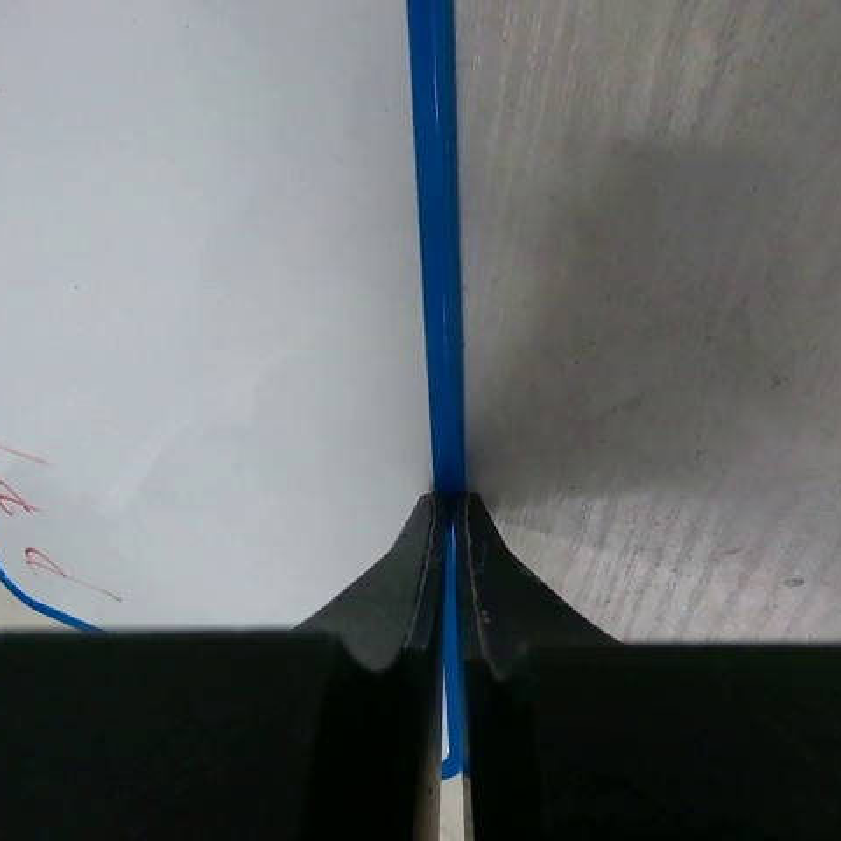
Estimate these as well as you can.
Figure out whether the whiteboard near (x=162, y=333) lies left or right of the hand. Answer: Left.
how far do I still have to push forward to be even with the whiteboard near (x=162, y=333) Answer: About 0.043 metres.
